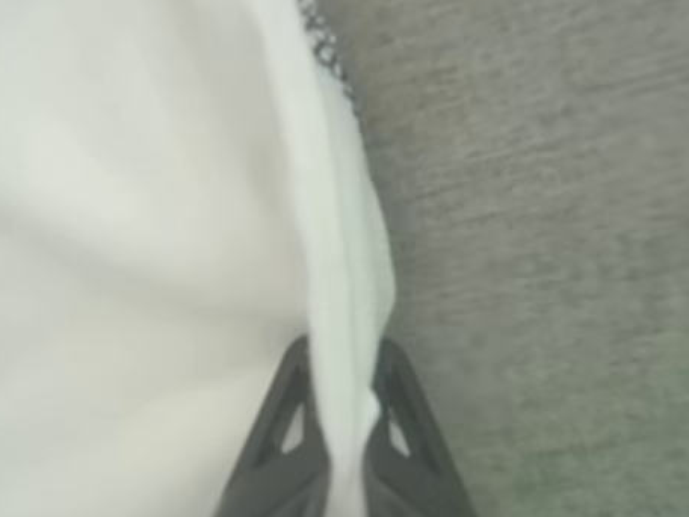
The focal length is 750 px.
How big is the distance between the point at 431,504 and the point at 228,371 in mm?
46

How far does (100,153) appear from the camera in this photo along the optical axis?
4.61 inches

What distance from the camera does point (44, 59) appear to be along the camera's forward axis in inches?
4.78

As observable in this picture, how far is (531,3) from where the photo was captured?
0.103 metres

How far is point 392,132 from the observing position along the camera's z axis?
11.0 cm

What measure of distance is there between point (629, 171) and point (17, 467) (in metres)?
0.107

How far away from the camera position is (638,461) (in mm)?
103

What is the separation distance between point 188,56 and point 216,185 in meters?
0.020

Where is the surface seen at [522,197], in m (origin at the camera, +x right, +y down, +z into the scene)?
(0.025, -0.008, 0.106)

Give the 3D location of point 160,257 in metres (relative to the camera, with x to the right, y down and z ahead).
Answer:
(-0.028, 0.000, 0.112)

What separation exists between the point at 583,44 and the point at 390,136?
0.029 m

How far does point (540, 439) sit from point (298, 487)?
4.5cm

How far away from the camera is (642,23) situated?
3.98 inches

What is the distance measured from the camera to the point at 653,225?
102 millimetres

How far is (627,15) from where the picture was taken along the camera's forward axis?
0.332 feet

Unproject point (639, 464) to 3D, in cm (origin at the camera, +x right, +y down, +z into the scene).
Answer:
(4.1, 2.8, 10.3)

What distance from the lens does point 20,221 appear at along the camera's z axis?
0.396 ft
